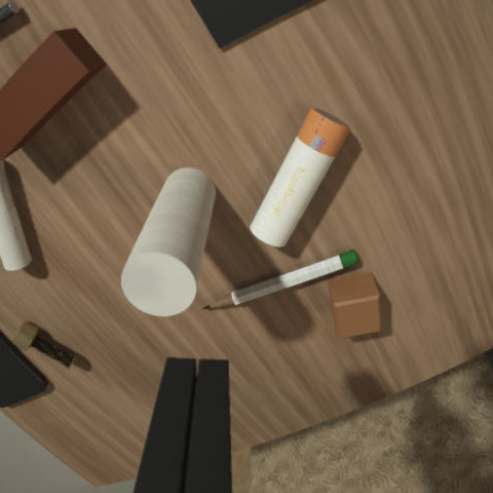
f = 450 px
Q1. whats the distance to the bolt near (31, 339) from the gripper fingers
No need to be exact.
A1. 196 millimeters.

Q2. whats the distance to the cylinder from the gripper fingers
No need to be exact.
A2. 51 millimeters.

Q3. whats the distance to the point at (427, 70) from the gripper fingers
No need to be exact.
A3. 180 millimeters.

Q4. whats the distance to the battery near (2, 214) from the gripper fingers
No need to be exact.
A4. 167 millimeters.

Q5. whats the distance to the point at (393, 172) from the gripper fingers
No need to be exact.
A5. 158 millimeters.

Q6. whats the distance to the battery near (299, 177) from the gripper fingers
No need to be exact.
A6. 116 millimeters.

